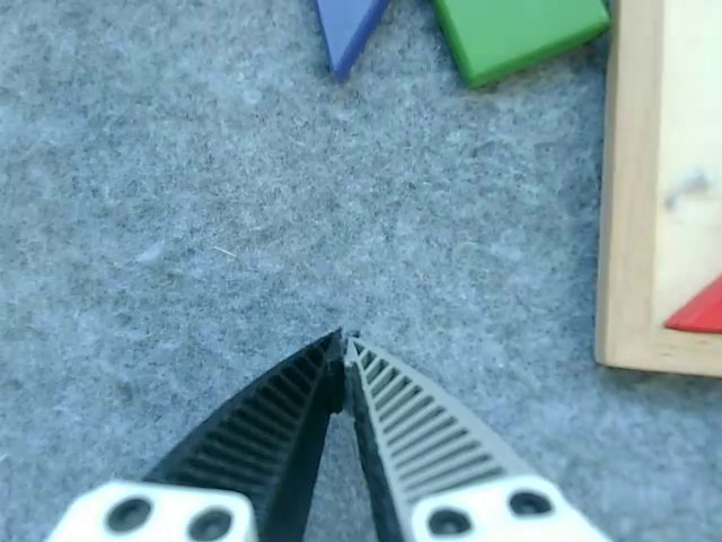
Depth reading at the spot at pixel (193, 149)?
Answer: ~14.1 centimetres
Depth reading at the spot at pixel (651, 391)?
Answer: ~12.1 centimetres
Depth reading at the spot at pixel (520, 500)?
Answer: ~7.5 centimetres
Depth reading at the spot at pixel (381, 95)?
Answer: ~13.5 centimetres
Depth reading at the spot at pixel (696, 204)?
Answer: ~12.1 centimetres
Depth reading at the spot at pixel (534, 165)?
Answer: ~12.9 centimetres
